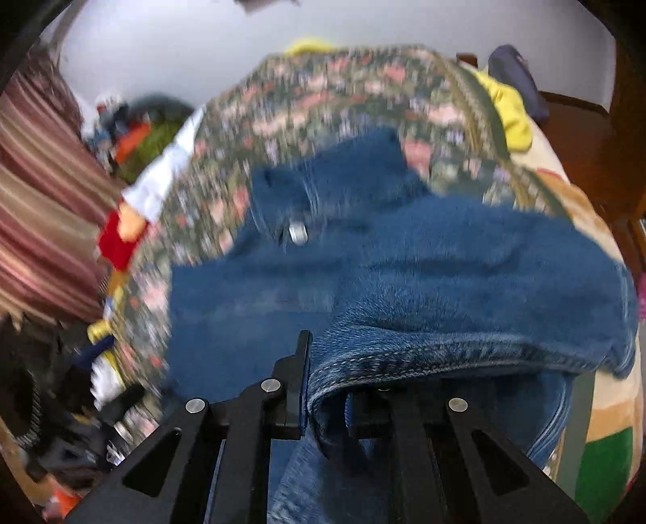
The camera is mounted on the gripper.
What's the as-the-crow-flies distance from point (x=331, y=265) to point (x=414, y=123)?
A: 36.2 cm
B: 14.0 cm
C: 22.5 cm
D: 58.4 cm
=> C
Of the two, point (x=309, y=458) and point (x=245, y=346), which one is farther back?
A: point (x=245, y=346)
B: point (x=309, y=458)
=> A
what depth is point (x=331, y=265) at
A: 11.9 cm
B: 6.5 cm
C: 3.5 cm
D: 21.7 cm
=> D
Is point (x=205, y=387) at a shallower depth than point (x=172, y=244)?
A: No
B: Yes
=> B
